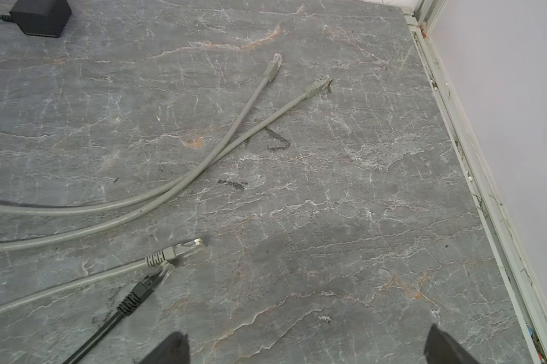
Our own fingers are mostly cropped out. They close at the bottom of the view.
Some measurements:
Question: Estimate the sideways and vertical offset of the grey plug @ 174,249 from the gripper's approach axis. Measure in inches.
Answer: Left 4.1 in and down 2.1 in.

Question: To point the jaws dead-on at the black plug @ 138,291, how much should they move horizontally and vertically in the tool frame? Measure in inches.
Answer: Left 4.8 in and down 2.7 in.

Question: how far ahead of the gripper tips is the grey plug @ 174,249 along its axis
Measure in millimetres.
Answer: 118 mm.

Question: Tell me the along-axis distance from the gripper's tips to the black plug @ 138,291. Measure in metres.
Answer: 0.091 m.

